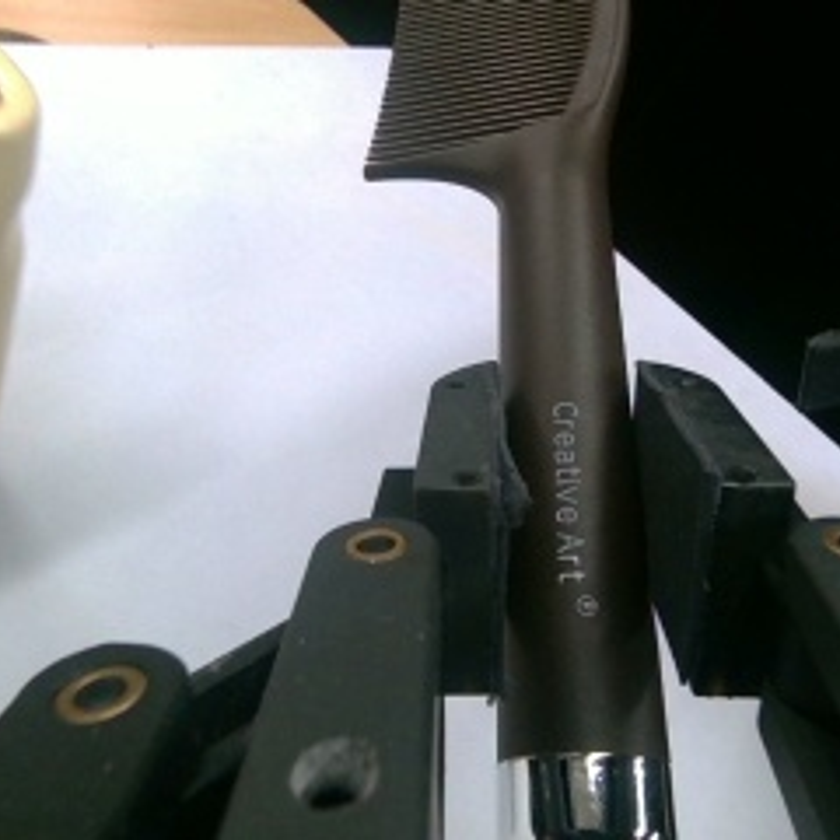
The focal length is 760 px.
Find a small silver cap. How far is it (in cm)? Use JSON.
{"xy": [596, 796], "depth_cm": 7.6}
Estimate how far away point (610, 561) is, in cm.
8.8
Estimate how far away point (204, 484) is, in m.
0.238
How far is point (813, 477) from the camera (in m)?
0.435
